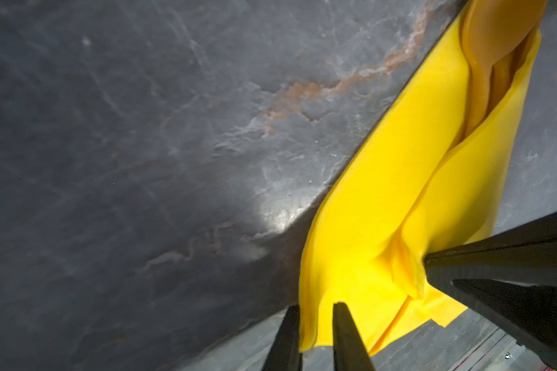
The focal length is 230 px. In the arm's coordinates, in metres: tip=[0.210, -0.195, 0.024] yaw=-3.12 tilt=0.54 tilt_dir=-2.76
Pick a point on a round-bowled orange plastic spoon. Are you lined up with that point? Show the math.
Round-bowled orange plastic spoon: pixel (505, 10)
Going straight down, the gripper lands at: (303, 309)
Error right in the picture ≈ 0.103 m
Error up in the picture ≈ 0.120 m
Picture right, in the arm's axes = (cos(yaw), sin(yaw)) = (cos(-3.12), sin(-3.12)) = (-1.000, -0.022)
Picture up, in the arm's axes = (-sin(yaw), cos(yaw)) = (0.022, -1.000)
Move = error right · picture right + error up · picture up = 0.103 · (-1.000, -0.022) + 0.120 · (0.022, -1.000) = (-0.100, -0.122) m
Goal = tip + move = (0.210, -0.195) + (-0.100, -0.122) = (0.110, -0.317) m
Length of the move = √((-0.100)² + (-0.122)²) = 0.158 m
Lined up (within 0.02 m)? 0.158 ≥ 0.02, so no
